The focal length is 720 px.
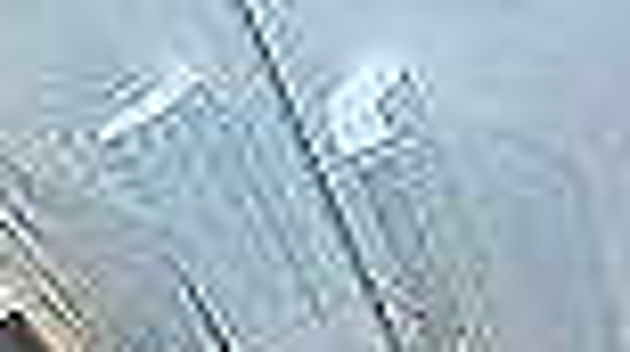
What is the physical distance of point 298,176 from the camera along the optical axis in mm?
211

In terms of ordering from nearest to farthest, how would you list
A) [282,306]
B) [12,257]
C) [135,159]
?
1. [135,159]
2. [282,306]
3. [12,257]

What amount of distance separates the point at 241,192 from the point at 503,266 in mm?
78

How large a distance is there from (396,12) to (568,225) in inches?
2.42

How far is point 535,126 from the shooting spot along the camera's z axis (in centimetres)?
16.0

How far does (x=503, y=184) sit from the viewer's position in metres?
0.175

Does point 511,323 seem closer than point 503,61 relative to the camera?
No

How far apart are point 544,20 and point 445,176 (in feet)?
0.158

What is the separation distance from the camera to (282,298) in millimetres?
240

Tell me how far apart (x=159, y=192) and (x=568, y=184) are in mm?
109

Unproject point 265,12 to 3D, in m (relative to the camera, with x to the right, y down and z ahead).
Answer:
(-0.013, -0.039, 0.180)

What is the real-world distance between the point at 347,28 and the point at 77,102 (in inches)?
5.35

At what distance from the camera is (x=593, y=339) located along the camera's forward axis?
193mm

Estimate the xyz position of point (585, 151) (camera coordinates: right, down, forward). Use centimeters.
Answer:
(5.3, -0.4, 15.8)

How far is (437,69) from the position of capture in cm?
16.4

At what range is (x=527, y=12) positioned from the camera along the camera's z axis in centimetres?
14.6

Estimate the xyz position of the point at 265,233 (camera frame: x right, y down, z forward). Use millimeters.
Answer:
(-16, 18, 229)

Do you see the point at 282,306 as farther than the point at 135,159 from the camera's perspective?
Yes

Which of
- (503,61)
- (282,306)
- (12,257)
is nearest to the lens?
(503,61)

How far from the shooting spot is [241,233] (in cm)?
22.5

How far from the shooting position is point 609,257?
0.173 metres

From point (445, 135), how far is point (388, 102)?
0.018 metres
